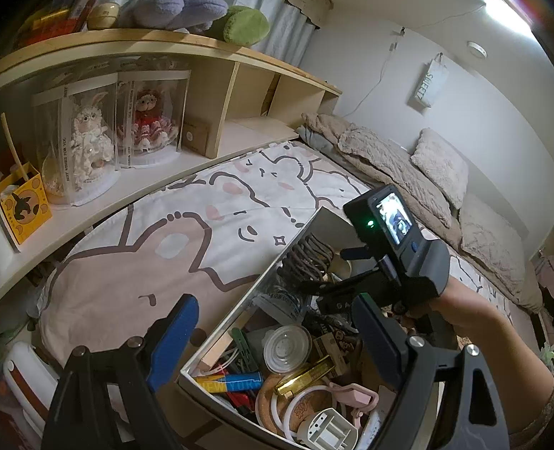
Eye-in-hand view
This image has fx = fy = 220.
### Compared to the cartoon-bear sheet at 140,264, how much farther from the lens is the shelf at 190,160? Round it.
~21 cm.

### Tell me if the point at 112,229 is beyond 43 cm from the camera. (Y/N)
N.

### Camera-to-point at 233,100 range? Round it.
~79 cm.

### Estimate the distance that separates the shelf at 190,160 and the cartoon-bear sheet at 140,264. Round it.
~29 cm.

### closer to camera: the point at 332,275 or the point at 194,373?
The point at 194,373.

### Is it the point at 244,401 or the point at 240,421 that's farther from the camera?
The point at 244,401.

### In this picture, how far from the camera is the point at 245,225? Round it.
~40 cm.

